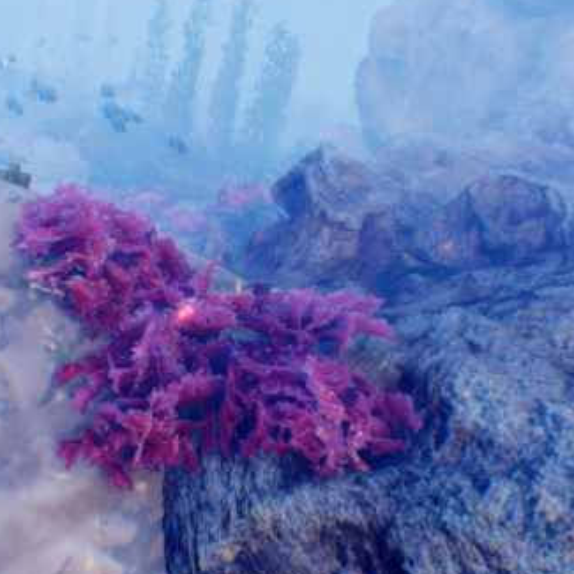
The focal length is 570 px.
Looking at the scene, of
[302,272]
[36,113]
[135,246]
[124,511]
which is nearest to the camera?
[124,511]

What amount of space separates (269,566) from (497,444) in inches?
72.3

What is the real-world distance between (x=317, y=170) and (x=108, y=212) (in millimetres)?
4406

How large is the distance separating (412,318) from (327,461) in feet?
6.33

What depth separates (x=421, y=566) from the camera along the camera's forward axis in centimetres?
377

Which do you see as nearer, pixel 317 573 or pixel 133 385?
pixel 317 573

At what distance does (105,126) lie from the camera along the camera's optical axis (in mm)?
24709

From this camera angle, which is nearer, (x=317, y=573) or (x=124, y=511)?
(x=317, y=573)

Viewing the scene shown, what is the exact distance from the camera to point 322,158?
8.63 meters

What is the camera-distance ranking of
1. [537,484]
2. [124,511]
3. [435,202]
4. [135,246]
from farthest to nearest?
[435,202] → [135,246] → [124,511] → [537,484]

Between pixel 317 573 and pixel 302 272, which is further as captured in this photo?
pixel 302 272

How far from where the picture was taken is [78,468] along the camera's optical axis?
4.39m

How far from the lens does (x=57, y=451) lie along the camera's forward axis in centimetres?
414

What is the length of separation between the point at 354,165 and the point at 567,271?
141 inches

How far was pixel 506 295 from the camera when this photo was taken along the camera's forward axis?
6.36 meters

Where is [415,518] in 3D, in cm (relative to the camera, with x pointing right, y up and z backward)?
(84, -154, -397)

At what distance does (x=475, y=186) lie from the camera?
8622 millimetres

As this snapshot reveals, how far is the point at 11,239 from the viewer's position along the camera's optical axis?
194 inches

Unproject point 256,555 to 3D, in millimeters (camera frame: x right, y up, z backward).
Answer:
(-240, -1936, -4197)

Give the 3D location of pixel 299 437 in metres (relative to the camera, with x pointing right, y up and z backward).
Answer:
(0.07, -1.09, -4.21)

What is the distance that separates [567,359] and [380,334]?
1.55m

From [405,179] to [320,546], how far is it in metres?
8.10

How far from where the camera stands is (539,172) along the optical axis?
492 inches
